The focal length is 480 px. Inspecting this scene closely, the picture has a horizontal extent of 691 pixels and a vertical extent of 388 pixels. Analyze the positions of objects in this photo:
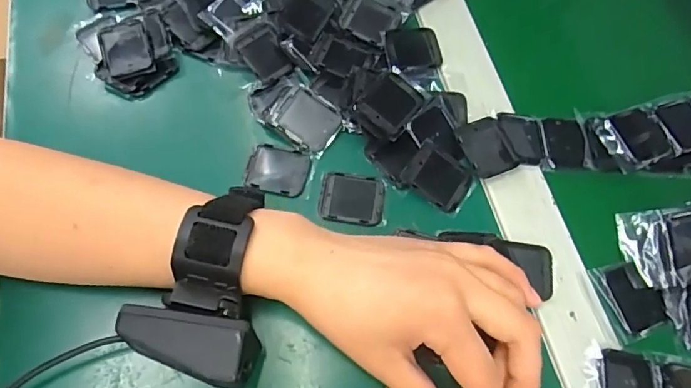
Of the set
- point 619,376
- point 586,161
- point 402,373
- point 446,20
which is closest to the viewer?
point 402,373

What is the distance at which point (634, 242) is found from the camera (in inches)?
11.59

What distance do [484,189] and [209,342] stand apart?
7.40 inches

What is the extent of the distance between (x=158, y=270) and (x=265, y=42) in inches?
7.02

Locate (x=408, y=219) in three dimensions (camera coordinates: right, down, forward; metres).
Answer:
(0.040, 0.016, 0.303)

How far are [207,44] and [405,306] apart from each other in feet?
0.808

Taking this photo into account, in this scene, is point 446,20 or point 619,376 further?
point 446,20

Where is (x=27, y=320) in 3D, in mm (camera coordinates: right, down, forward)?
(-177, 70, 268)

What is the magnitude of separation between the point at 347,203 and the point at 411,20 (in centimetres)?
15.1

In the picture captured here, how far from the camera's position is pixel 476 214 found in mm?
305

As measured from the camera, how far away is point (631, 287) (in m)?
0.288

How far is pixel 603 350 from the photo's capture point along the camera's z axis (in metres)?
0.271

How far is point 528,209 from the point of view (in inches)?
12.03

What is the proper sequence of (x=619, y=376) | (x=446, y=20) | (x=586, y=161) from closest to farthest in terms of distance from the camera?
(x=619, y=376) < (x=586, y=161) < (x=446, y=20)

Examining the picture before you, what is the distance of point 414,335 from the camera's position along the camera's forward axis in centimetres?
22.0

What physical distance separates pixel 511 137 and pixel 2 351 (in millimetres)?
329

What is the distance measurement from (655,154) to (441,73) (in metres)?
0.152

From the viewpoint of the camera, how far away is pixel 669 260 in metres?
0.280

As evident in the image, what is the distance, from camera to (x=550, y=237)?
298 millimetres

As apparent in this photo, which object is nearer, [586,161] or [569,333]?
[569,333]

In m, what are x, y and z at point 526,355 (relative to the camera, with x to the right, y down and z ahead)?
(0.087, 0.078, 0.232)

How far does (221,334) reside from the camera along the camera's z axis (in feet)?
0.763

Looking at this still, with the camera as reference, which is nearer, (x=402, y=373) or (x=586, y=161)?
(x=402, y=373)
